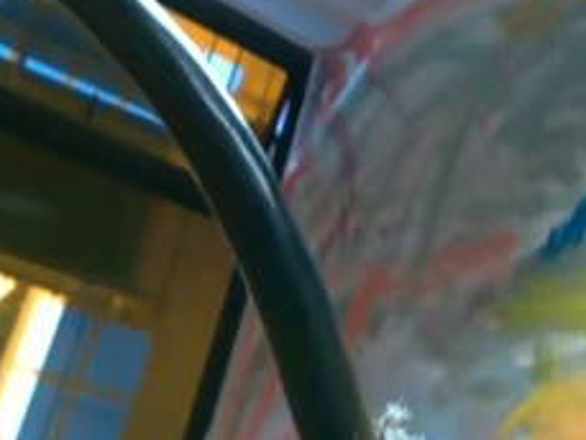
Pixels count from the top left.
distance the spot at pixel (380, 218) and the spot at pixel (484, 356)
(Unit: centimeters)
57 centimetres
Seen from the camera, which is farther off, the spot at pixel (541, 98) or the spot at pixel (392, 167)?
The spot at pixel (392, 167)
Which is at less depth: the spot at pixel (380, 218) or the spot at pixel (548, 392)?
The spot at pixel (548, 392)
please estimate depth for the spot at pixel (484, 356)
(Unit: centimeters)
149 centimetres
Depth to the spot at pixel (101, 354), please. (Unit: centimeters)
240 centimetres
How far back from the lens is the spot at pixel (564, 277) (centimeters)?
139 centimetres
